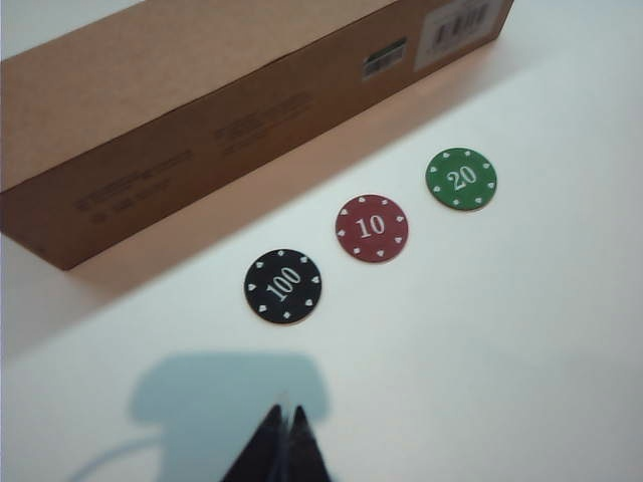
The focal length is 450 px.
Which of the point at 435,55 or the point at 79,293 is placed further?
the point at 435,55

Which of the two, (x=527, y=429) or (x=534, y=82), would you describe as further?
(x=534, y=82)

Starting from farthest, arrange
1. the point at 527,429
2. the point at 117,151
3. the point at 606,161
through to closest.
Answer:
the point at 606,161 → the point at 527,429 → the point at 117,151

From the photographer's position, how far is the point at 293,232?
0.783ft

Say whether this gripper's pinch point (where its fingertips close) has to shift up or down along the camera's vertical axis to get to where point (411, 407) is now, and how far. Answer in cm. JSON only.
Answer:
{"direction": "down", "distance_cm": 3.7}

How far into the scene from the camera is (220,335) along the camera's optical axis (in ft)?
0.715

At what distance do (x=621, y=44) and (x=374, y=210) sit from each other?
20.3cm

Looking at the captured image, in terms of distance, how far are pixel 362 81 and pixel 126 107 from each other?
0.120m

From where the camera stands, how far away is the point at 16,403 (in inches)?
8.06

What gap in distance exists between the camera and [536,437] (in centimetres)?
20.4

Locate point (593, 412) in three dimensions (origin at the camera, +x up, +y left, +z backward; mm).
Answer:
(-78, -120, -209)

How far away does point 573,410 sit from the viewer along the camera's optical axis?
209 mm

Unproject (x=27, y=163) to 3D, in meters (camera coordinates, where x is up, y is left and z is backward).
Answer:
(0.030, 0.115, -0.175)

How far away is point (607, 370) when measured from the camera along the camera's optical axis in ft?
0.709

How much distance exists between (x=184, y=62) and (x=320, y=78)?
0.209 ft

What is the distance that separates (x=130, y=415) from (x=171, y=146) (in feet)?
0.397

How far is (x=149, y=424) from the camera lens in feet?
0.666

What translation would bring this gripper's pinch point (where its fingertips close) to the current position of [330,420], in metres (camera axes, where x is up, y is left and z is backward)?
(-0.042, -0.009, -0.110)

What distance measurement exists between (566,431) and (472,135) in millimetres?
160

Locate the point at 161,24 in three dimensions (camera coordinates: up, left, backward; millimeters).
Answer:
(96, 74, -202)

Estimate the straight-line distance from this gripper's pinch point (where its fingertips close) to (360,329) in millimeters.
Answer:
128

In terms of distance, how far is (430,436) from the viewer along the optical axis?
20.4cm

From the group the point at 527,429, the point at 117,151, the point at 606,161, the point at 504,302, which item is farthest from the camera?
the point at 606,161

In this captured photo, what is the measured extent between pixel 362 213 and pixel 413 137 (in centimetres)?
5.8

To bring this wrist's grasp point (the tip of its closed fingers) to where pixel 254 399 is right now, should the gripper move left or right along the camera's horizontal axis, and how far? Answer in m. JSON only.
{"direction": "left", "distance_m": 0.025}

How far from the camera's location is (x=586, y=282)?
23.2 centimetres

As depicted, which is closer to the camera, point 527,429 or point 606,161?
point 527,429
